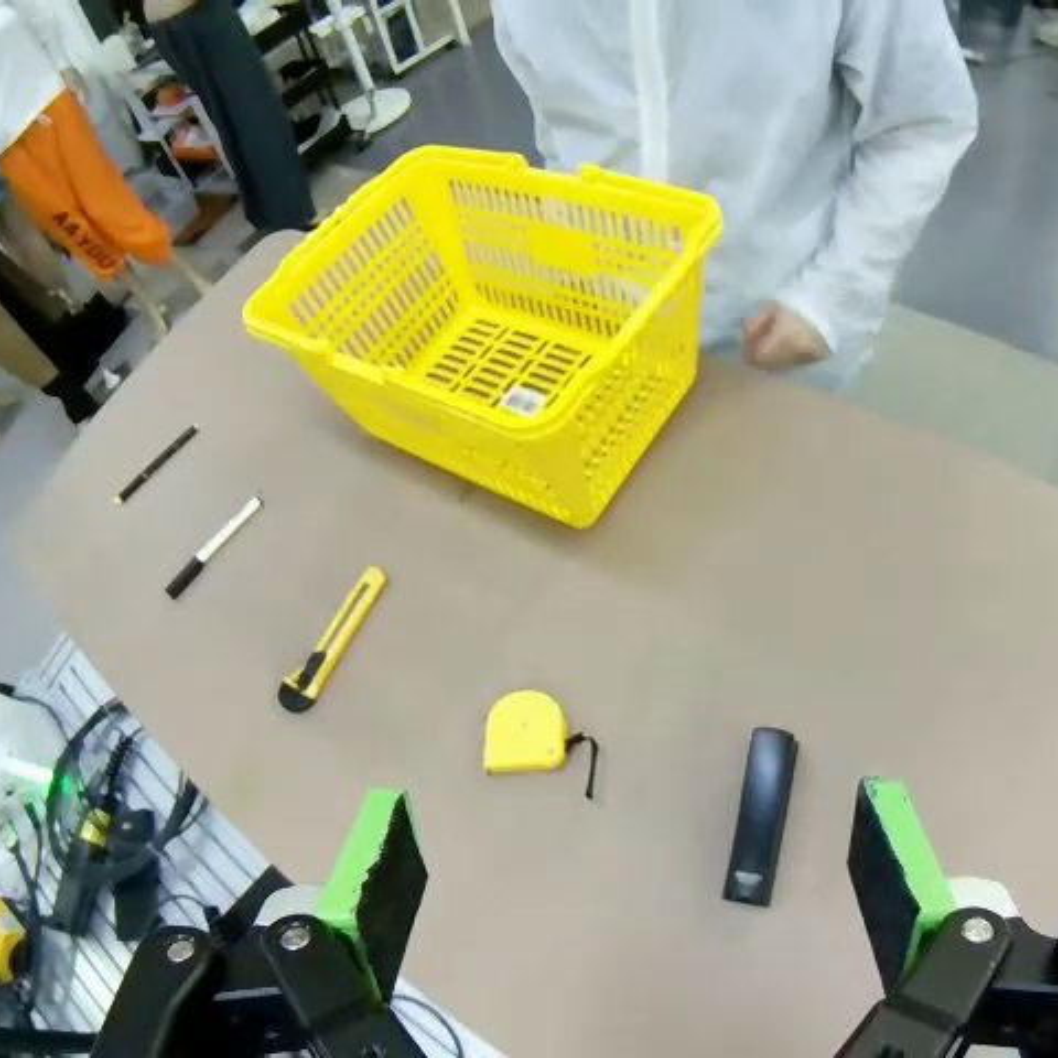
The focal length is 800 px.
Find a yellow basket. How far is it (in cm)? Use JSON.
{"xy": [492, 318], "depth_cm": 76.7}
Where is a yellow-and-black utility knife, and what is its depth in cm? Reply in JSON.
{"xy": [333, 640], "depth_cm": 64.4}
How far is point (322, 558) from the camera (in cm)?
69.7
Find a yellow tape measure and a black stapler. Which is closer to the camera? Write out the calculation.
Yellow tape measure: pixel (527, 735), depth ≈ 58.1 cm
Black stapler: pixel (759, 816), depth ≈ 50.2 cm
Comparison: 50.2 < 58.1
Closer to the camera: black stapler
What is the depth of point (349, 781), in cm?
59.3
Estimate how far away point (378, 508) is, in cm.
71.5
